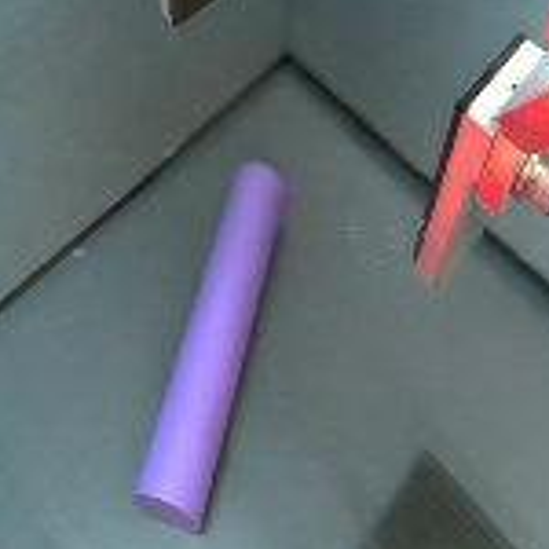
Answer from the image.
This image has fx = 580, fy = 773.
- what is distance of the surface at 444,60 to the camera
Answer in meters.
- around 0.347 m
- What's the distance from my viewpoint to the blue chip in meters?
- no blue chip in this image
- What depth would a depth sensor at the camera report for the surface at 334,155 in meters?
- around 0.376 m
